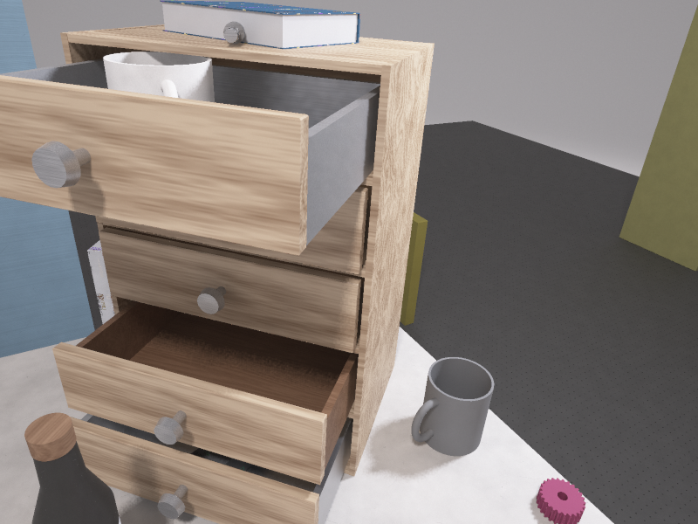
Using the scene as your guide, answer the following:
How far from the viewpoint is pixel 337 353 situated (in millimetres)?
665

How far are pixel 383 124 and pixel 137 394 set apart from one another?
355 mm

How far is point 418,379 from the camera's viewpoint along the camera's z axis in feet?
2.57

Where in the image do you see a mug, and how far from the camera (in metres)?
[450,414], 0.627 metres

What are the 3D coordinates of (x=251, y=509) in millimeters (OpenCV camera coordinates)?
(-98, 250, 519)

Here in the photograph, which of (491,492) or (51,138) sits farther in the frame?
(491,492)

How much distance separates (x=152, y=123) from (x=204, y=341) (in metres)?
0.42

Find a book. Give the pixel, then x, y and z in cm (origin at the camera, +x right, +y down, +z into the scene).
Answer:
(263, 23), at (-7.7, -21.5, 46.2)

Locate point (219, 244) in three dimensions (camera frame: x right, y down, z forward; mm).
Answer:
(-129, -18, 511)

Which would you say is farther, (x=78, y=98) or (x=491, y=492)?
(x=491, y=492)

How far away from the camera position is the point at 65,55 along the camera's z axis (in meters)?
0.48

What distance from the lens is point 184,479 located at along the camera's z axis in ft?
1.74

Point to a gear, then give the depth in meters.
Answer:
(560, 501), 0.584 meters

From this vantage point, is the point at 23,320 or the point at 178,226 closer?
the point at 178,226

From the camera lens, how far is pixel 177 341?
2.195 ft

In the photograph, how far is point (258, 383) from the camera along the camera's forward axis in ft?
1.99

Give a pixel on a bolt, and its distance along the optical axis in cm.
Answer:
[234,32], 44.3 cm

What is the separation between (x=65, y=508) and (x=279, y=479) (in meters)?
0.26

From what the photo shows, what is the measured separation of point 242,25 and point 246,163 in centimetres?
24.5

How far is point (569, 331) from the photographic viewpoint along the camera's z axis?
2.54 metres

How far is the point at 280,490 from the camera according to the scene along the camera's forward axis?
496 millimetres
